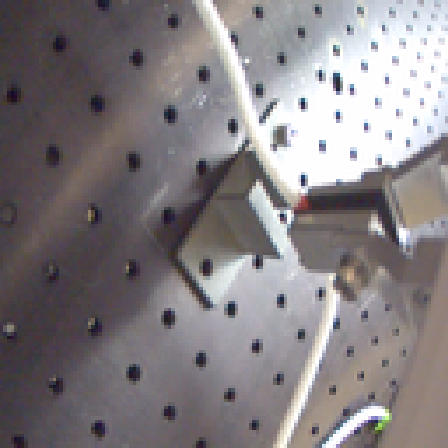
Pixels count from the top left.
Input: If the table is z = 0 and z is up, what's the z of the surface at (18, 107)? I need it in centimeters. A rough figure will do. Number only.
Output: 0
